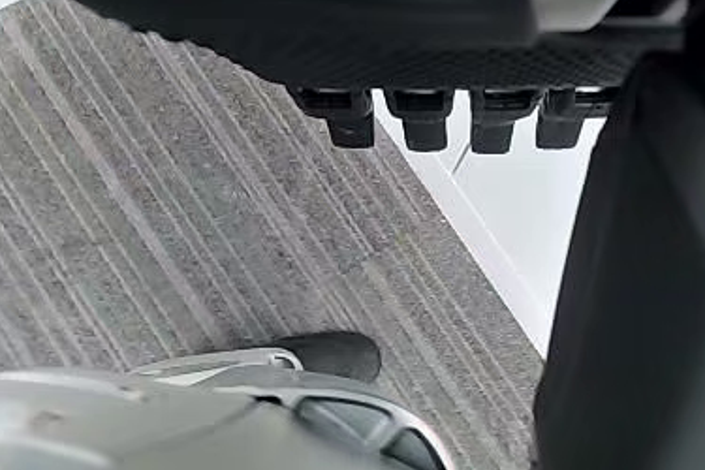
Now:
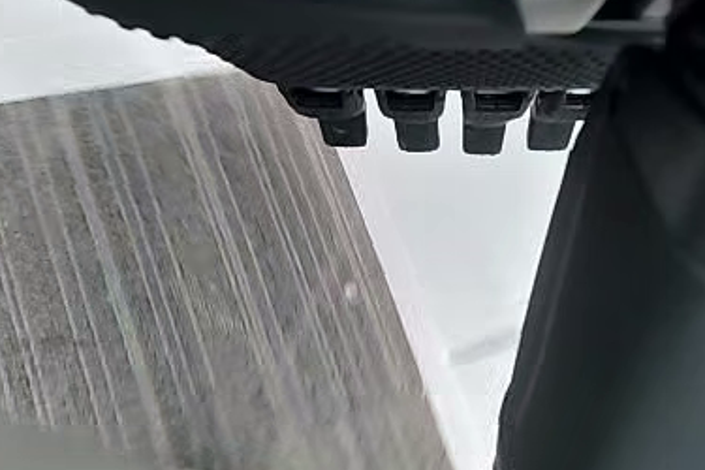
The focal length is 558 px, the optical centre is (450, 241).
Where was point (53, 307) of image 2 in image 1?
[62, 214]
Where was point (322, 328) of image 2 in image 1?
[325, 180]
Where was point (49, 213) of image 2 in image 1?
[30, 127]
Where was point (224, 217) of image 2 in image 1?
[198, 92]
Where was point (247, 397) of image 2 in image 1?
[269, 259]
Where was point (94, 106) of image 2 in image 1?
[40, 9]
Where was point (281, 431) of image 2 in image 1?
[311, 283]
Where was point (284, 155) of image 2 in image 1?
hidden
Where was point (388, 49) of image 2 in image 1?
on the gripper
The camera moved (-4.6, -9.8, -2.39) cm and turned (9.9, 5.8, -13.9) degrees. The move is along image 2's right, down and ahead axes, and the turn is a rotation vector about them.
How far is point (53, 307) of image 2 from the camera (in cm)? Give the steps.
In image 1: (62, 214)
Lens distortion: small
With the camera's turn undone = (62, 214) rotated by (-9.9, -5.8, 13.9) degrees = (-16, 205)
Parallax in y = 205 - 307 = -102 px
Pixels from centre = 205 - 241 = -36 px
Depth = (focal length * move down - pixels from centre * move ahead) / parallax = (558 * (-9.8) - (-36) * (-2.39)) / (-102) = (-5468.4 - 86.04) / (-102) = -5554.44 / (-102) = 54.5 cm
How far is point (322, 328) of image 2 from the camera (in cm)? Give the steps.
In image 1: (325, 180)
Lens distortion: small
With the camera's turn undone = (325, 180) rotated by (-9.9, -5.8, 13.9) degrees = (273, 240)
Parallax in y = 240 - 328 = -88 px
Pixels from centre = 240 - 241 = -1 px
Depth = (focal length * move down - pixels from centre * move ahead) / parallax = (558 * (-9.8) - (-1) * (-2.39)) / (-88) = (-5468.4 - 2.39) / (-88) = -5470.79 / (-88) = 62.2 cm
